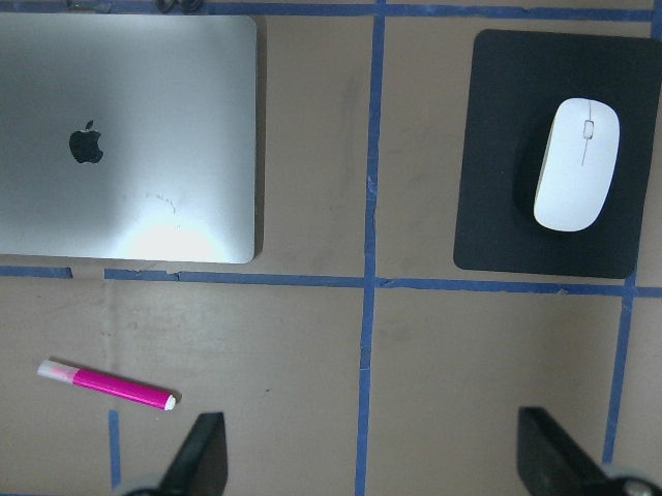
width (the mouse) (inches):
2.4
the mouse long side (inches):
4.4
camera depth of the mouse (inches):
15.7
